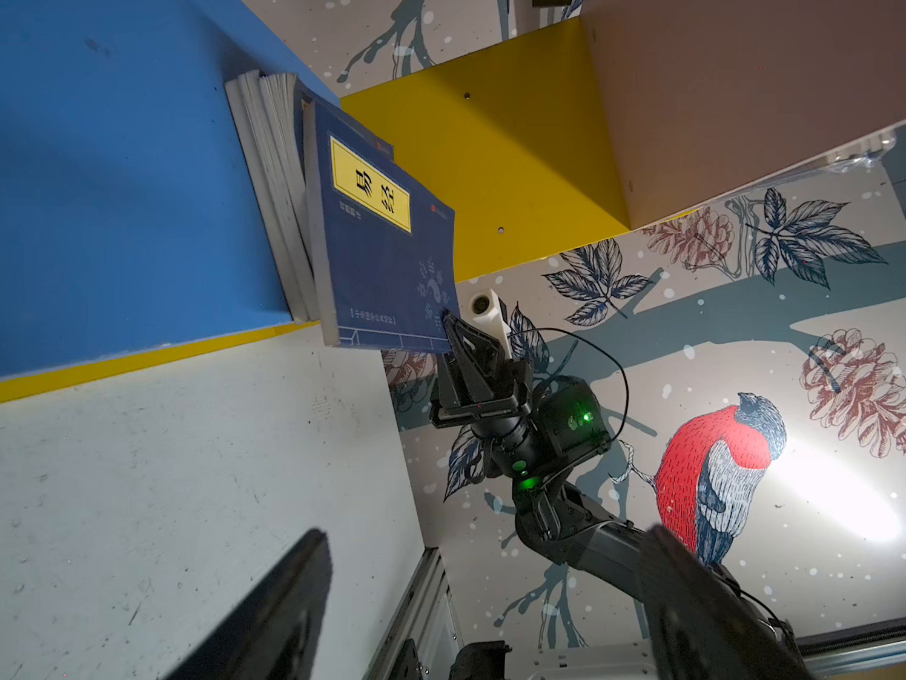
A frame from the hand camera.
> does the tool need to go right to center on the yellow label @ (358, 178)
nope
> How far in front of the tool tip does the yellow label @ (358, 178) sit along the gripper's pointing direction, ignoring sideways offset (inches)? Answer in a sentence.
The approach-axis offset between the TCP and the yellow label @ (358, 178) is 8in.
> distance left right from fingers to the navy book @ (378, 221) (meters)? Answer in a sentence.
The horizontal offset in the image from the tool tip to the navy book @ (378, 221) is 0.07m to the left.
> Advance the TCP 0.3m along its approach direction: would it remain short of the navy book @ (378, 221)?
nope
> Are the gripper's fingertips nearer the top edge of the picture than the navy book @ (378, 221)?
Nope.
